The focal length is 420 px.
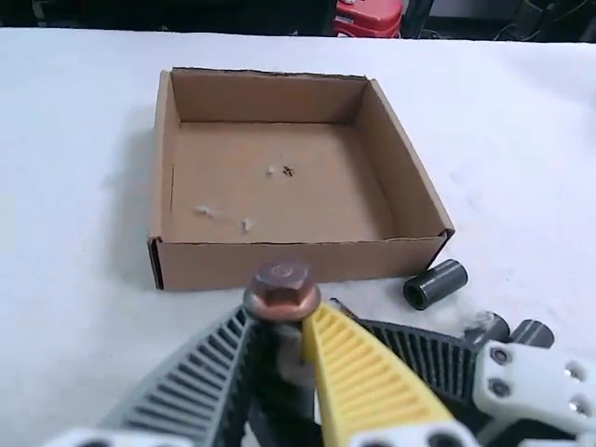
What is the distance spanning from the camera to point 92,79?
32.7 centimetres

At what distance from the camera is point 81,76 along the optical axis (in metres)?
0.328

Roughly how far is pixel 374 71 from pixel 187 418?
35.1cm

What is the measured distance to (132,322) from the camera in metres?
0.203

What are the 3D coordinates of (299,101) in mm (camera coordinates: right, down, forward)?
(1, -91, 312)

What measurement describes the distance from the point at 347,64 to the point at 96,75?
0.209m

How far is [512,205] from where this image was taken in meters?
0.276

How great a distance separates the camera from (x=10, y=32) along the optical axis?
0.361m

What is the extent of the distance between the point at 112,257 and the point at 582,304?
256mm

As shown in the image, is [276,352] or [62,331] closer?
[276,352]

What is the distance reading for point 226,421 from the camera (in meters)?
0.082

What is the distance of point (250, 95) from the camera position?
11.83 inches

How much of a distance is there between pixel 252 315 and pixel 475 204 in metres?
0.210

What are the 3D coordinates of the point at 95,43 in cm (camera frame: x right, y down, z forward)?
(-17.3, -15.4, 36.0)

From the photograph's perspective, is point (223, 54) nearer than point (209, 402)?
No

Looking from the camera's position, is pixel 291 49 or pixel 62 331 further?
pixel 291 49

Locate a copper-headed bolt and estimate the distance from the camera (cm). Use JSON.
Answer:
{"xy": [283, 287], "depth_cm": 10.7}

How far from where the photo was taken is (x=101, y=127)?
29.3cm
